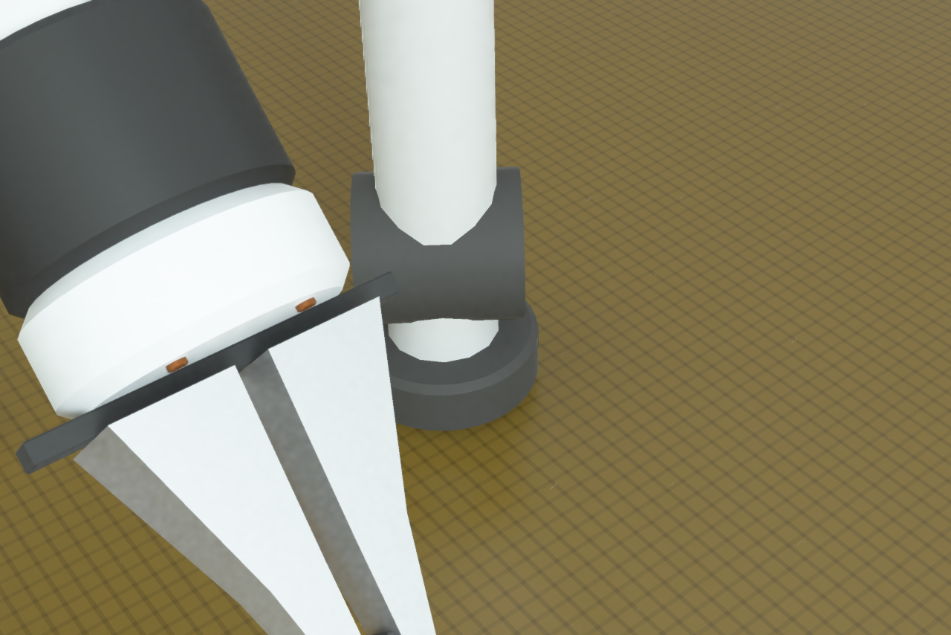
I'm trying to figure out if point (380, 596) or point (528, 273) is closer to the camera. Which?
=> point (380, 596)
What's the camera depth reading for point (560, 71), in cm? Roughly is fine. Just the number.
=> 107
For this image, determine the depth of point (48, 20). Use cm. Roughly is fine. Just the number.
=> 30
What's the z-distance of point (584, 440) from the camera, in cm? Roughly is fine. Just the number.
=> 77
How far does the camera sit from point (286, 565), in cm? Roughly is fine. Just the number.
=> 31
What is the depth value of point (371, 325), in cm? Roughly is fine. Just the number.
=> 33
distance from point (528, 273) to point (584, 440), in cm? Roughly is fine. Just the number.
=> 15
